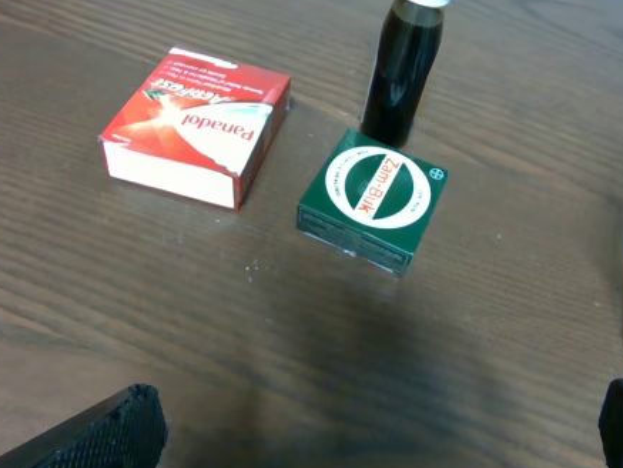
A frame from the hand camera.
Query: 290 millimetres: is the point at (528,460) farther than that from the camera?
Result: No
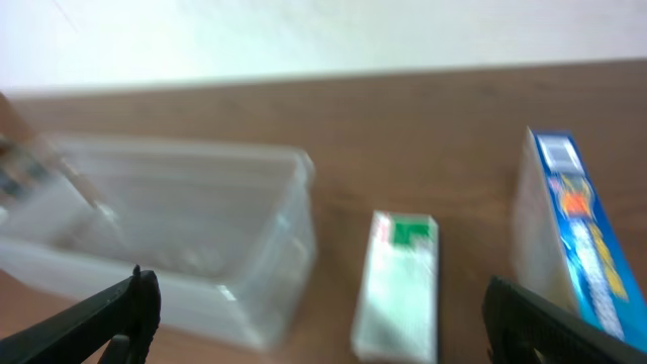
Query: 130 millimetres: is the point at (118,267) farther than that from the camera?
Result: Yes
